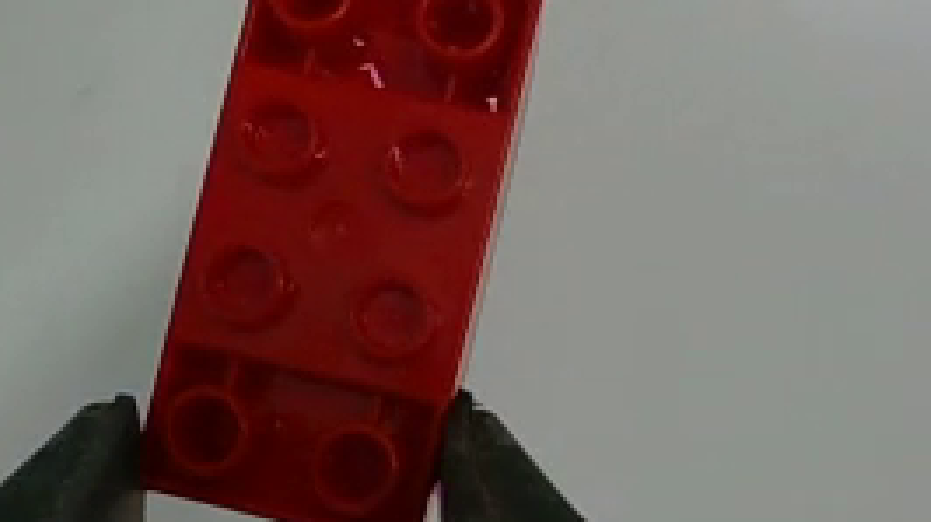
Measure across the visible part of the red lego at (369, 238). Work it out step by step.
Real size ≈ 3.1 cm
Opposite edges: (200, 198), (482, 266)
Apparent size = √((482 - 200)² + (266 - 198)²) = 290 px
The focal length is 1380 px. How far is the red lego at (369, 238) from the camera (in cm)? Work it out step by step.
Distance from the camera = focal length · real size / apparent size = 1380 · 3.1 / 290 = 14.8 cm
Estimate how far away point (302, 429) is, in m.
0.147
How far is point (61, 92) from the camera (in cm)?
36.2
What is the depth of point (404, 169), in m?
0.147
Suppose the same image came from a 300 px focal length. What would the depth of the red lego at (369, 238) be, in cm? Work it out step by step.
Distance from the camera = focal length · real size / apparent size = 300 · 3.1 / 290 = 3.2 cm
